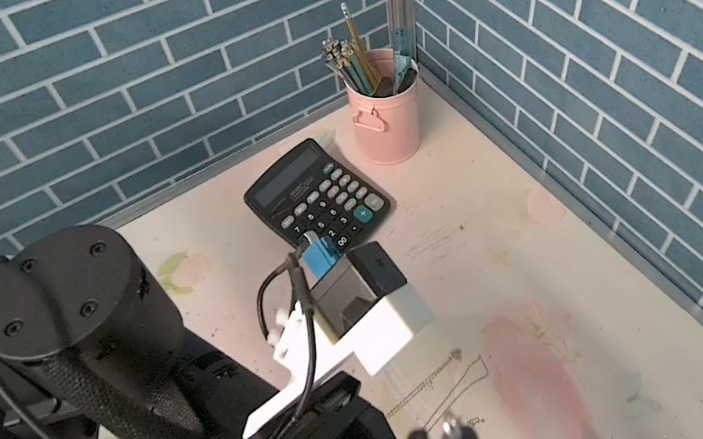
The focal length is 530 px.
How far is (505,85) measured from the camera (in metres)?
0.684

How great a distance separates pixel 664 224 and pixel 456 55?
36.3 cm

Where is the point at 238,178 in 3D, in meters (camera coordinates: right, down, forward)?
(-0.146, -0.055, 0.740)

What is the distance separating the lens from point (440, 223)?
66.5 centimetres

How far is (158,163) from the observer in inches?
30.40

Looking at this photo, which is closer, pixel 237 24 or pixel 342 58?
pixel 342 58

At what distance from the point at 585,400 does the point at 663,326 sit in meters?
0.125

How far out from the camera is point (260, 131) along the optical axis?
83.3cm

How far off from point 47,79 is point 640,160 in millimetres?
658

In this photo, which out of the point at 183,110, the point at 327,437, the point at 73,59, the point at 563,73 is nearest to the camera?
the point at 327,437

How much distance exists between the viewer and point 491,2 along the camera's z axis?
0.624 metres

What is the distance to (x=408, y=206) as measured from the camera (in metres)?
0.682

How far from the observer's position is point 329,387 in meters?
0.271

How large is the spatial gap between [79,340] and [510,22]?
21.80 inches

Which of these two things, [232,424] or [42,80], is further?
[42,80]

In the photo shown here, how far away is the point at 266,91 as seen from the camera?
78.8 cm

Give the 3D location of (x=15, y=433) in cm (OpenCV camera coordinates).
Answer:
(-15.1, 8.9, 28.1)

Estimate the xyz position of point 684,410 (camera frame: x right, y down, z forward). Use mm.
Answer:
(334, 177, 510)

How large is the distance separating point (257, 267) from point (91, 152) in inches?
10.00

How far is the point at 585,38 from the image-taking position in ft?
1.710

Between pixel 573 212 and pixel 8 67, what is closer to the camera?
pixel 8 67

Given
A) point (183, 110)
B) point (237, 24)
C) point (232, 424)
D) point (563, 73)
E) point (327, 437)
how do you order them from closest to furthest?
point (327, 437) → point (232, 424) → point (563, 73) → point (237, 24) → point (183, 110)

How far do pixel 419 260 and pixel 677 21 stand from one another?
36.6 centimetres
